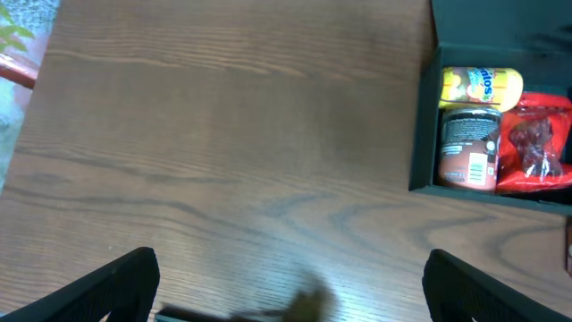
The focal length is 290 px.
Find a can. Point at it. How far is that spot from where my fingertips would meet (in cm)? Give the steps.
Where the fingertips would meet: pixel (285, 263), depth ≈ 9.5 cm
Can: pixel (469, 128), depth ≈ 34.8 cm
Ahead = object depth − fingertip depth = 34.8 − 9.5 = 25.3 cm
Right of the fingertips ≈ 22.0 cm
Down from the fingertips ≈ -7.3 cm
Total distance = √(ahead² + right² + down²) = √(25.3² + 22.0² + (-7.3)²) = 34.3 cm
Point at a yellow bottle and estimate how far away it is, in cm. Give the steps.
Location: (475, 86)
Edges: (480, 104), (482, 68)
Span in the image = √((482 − 480)² + (104 − 68)²) = 36 px
Physical span ≈ 4.8 cm
Distance from the camera = focal length × physical span / span in the image = 290 × 4.8 / 36 = 38.7 cm
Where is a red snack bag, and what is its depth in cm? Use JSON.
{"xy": [534, 124], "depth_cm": 36.1}
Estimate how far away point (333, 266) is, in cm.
40.8
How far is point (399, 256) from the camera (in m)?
0.399
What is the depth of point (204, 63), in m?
0.497
